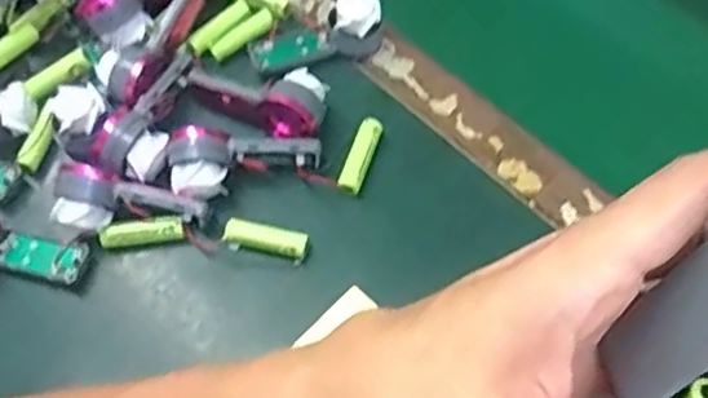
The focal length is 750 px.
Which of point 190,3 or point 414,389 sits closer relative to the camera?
point 414,389

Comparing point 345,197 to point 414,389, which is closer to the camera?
point 414,389

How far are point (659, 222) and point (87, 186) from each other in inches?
13.41

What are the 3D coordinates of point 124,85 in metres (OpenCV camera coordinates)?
(-0.145, -0.072, 0.476)

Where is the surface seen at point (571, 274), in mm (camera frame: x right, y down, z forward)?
(57, 20, 196)

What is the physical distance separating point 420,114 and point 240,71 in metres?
0.125

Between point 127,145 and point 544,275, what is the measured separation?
0.320 m

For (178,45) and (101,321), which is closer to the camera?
(101,321)

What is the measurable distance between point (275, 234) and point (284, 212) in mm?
29

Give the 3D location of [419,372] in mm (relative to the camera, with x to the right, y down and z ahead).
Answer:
(18, 47, 203)

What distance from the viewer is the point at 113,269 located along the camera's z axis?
45.9 centimetres

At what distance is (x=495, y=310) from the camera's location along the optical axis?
200mm

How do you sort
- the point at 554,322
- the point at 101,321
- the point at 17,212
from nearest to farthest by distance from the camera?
the point at 554,322 → the point at 101,321 → the point at 17,212

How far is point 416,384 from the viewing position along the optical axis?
20.2 cm

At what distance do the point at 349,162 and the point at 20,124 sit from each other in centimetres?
21.4

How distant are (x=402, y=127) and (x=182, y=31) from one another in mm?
163

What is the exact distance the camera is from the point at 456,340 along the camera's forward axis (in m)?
0.202

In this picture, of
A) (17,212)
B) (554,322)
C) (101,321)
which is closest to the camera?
(554,322)

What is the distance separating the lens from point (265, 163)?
469 mm

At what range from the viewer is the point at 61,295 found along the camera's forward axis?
0.450 metres

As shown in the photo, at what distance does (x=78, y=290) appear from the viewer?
45.2 centimetres

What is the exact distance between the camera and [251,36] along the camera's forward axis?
0.517m

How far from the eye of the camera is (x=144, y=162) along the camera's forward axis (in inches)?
18.18
